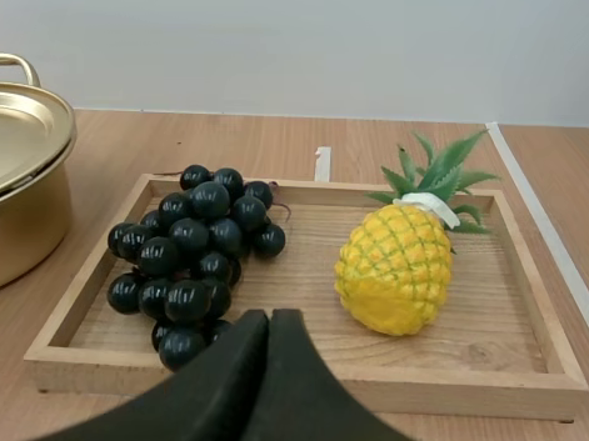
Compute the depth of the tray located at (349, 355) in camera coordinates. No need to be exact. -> 25 cm
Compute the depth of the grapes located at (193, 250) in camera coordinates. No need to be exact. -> 25 cm
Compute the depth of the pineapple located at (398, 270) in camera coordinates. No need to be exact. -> 23 cm
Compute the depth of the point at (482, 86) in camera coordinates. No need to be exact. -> 44 cm
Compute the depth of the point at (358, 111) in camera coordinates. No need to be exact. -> 47 cm
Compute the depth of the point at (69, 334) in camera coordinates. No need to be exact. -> 26 cm
